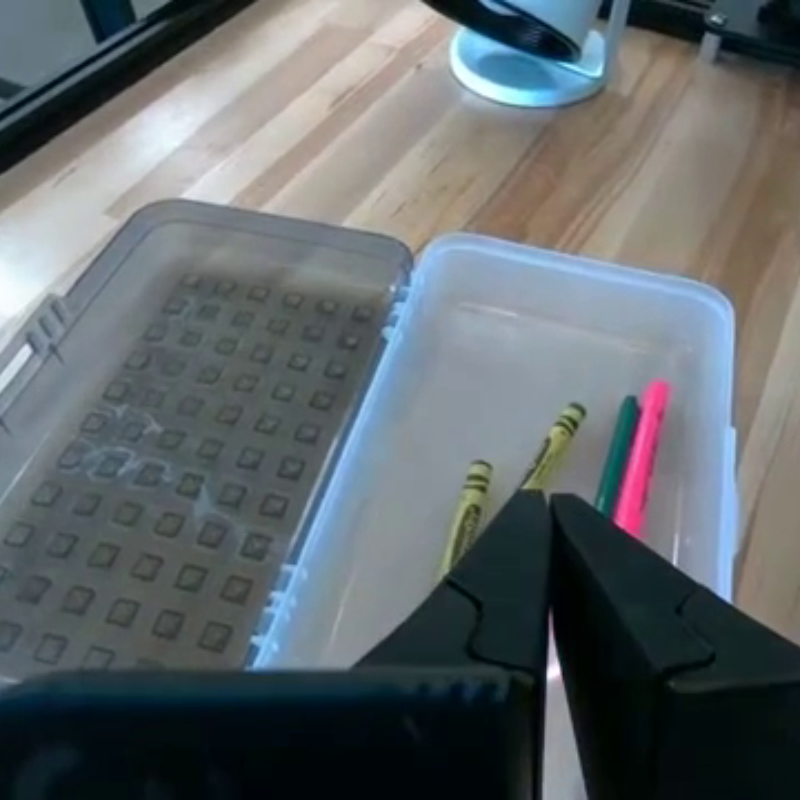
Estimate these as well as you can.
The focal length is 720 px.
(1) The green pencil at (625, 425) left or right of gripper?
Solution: right
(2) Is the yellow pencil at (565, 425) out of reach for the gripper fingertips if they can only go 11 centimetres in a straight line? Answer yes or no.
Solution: Yes
